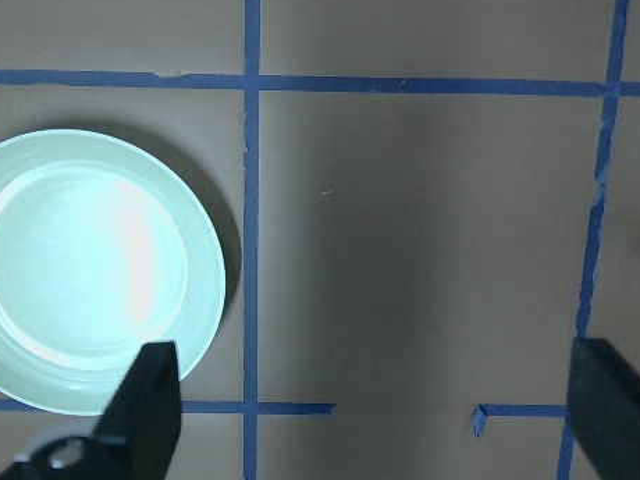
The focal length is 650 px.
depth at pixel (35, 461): 10.1 cm.
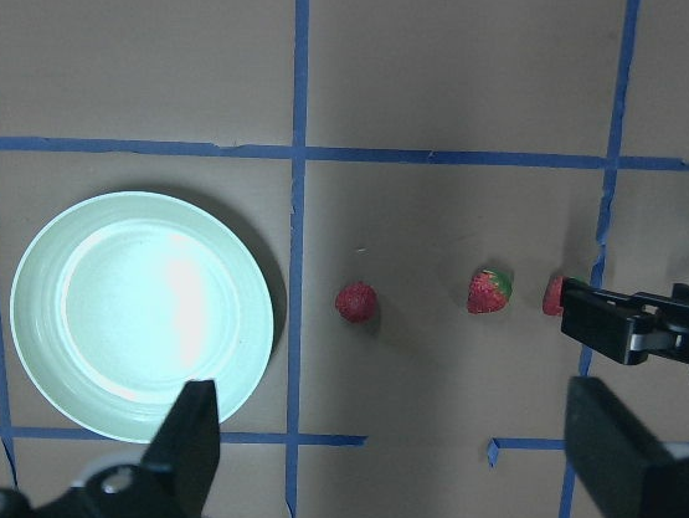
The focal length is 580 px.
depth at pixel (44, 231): 41.8 cm.
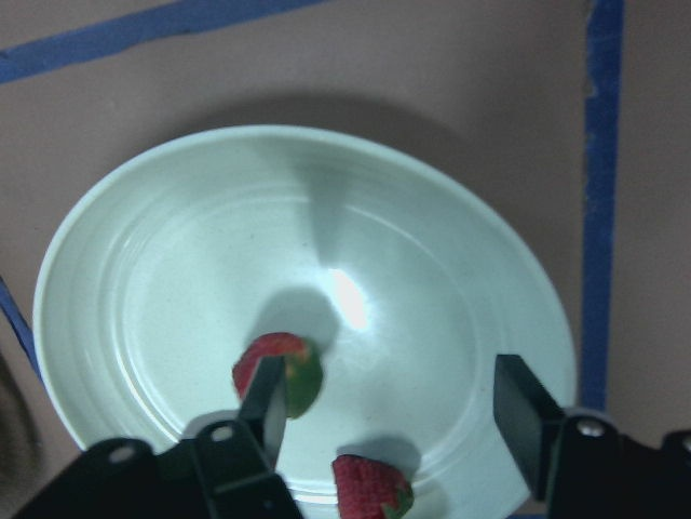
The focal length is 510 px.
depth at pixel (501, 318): 17.7 cm.
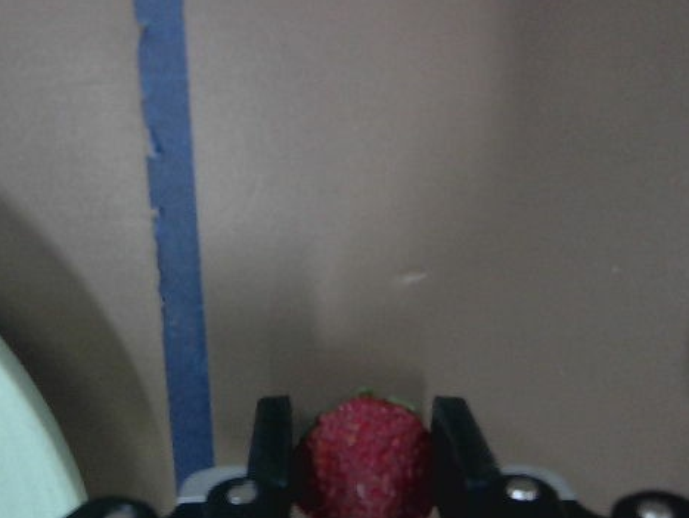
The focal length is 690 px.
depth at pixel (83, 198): 14.3 cm.
